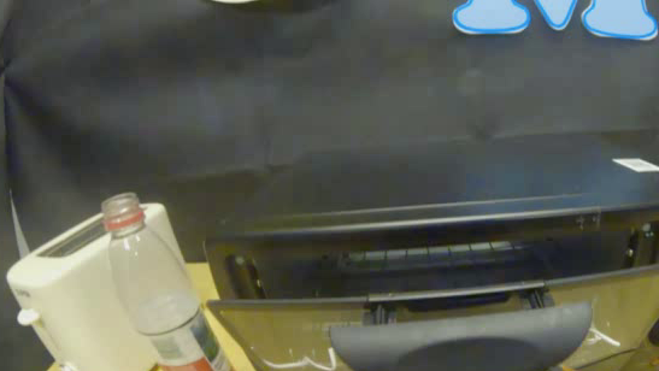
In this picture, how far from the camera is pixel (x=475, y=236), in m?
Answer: 0.185 meters
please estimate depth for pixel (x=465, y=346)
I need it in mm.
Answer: 114 millimeters
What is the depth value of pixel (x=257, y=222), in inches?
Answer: 9.2 inches
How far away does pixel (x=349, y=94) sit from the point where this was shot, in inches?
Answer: 22.1 inches
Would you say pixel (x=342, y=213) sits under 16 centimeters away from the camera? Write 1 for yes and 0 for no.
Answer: 0
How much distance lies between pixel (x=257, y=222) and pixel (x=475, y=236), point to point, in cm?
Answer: 12.8 centimeters
